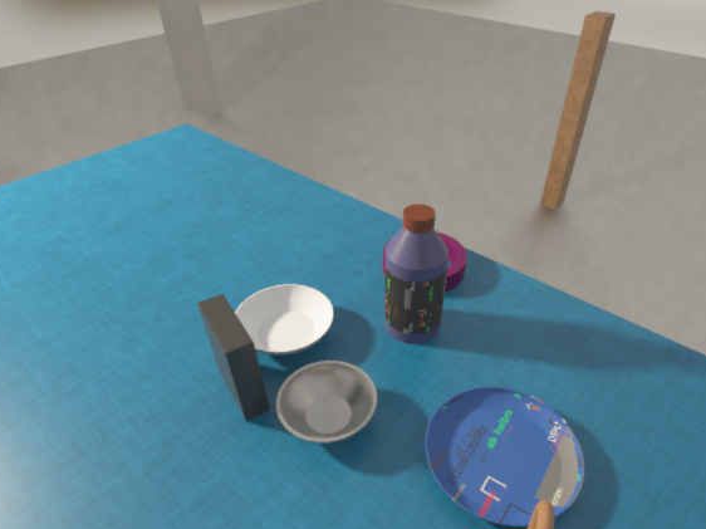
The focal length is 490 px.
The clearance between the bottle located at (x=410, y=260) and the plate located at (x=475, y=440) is 0.083 m.
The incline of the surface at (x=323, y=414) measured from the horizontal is 0°.
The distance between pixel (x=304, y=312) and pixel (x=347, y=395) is 0.130 m.
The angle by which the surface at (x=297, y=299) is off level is 44°.
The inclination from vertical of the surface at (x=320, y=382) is 47°.
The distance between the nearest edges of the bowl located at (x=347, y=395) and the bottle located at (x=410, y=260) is 0.074 m.
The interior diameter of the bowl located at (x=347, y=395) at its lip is 0.083 m.
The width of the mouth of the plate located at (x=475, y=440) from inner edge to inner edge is 0.129 m.
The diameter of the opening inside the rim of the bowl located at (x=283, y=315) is 0.102 m.
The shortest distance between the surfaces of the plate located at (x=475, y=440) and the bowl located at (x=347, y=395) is 0.048 m.
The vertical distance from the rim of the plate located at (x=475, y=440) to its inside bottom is 0.012 m.
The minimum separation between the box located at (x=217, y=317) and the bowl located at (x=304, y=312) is 0.005 m.
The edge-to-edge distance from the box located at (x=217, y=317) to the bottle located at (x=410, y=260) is 0.149 m.
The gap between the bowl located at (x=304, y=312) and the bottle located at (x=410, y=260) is 0.056 m.
